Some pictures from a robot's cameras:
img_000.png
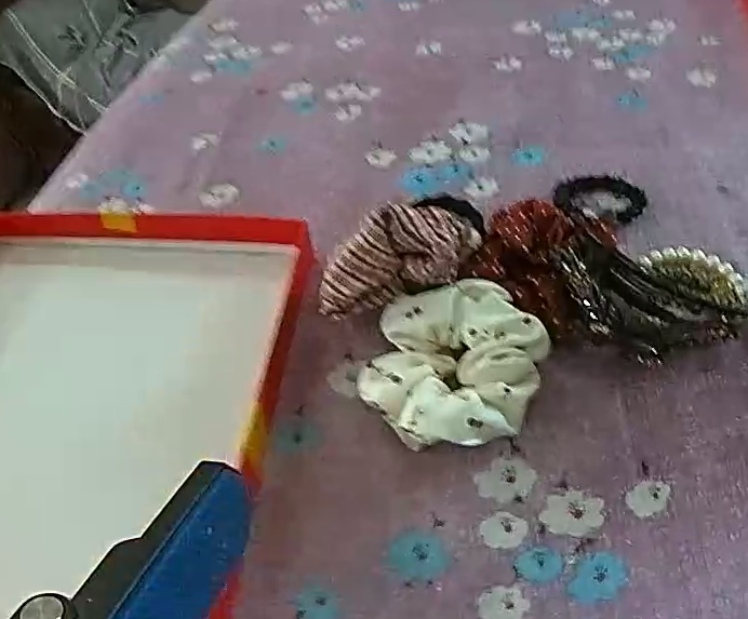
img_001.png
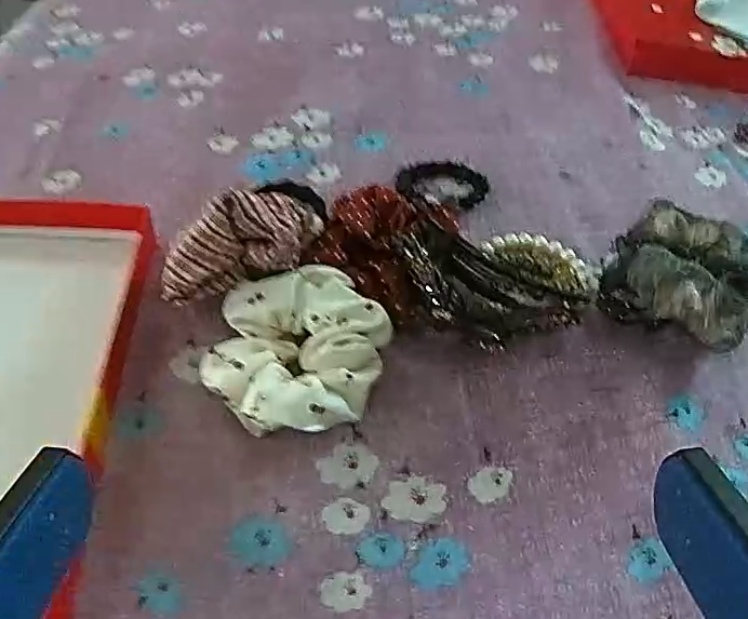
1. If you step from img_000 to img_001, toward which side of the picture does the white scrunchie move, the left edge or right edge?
left edge
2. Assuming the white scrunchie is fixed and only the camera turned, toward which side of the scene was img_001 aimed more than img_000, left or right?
right
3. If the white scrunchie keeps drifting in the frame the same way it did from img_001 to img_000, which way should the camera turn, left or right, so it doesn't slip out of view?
right
